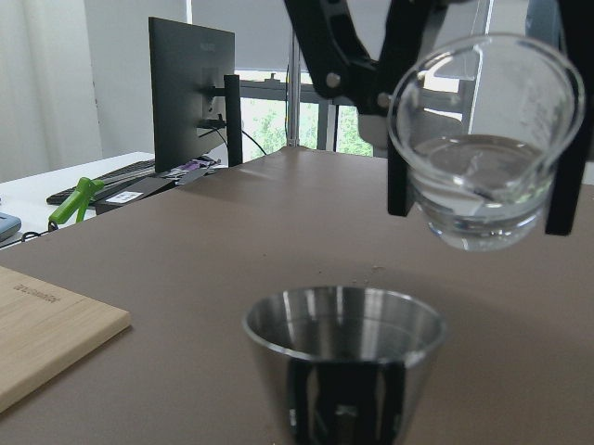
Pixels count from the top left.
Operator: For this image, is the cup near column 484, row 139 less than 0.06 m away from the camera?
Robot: Nope
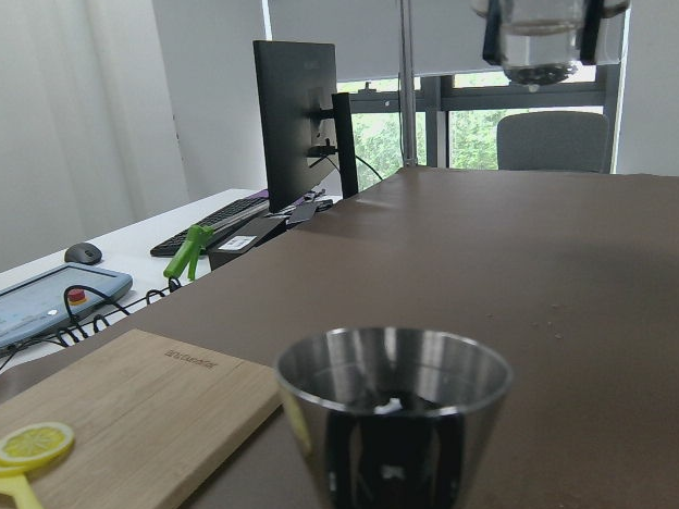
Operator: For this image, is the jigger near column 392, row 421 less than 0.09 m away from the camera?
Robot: Nope
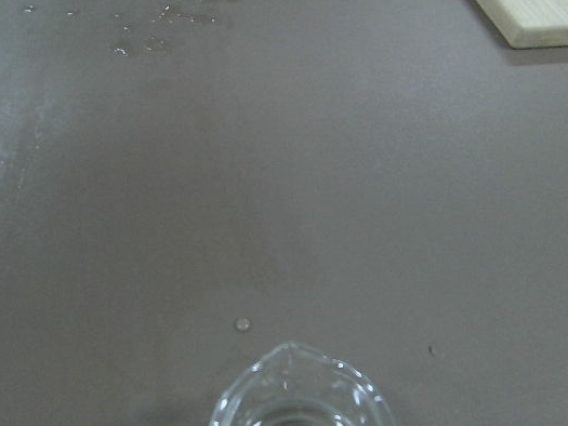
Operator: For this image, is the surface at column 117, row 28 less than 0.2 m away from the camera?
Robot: Nope
